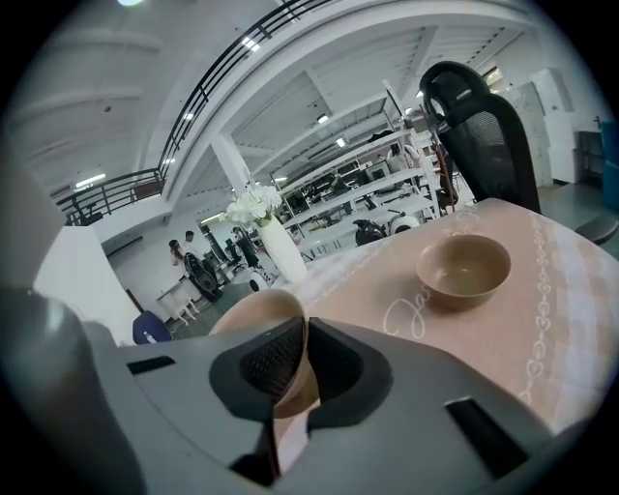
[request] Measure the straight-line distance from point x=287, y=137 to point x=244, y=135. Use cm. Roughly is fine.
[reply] 130 centimetres
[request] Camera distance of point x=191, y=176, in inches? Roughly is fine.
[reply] 89 inches
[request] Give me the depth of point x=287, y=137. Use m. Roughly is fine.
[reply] 3.17 metres
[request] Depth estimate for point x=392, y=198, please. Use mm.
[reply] 1881 millimetres
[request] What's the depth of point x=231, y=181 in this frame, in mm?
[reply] 1828 millimetres
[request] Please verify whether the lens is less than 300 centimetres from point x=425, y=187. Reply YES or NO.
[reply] YES
